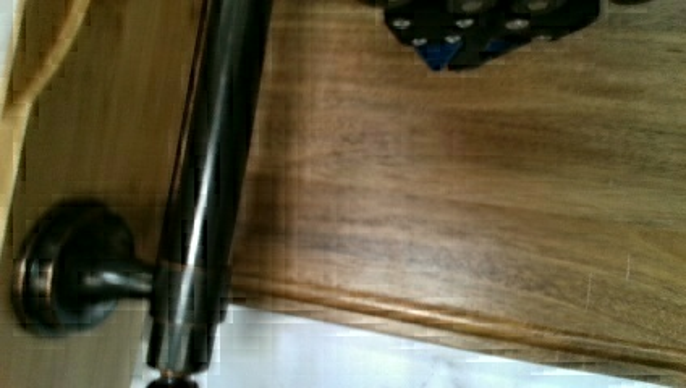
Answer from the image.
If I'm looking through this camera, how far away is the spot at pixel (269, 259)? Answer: 9.3 in
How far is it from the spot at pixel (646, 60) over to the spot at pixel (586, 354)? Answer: 5.0 in
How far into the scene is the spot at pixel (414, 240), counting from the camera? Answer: 8.9 in
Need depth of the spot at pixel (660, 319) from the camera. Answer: 8.1 in
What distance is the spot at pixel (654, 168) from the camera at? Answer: 8.3 in
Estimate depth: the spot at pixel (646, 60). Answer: 8.5 in
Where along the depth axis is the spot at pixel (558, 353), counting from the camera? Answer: 8.3 in
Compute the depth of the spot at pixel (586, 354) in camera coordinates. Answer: 8.2 in
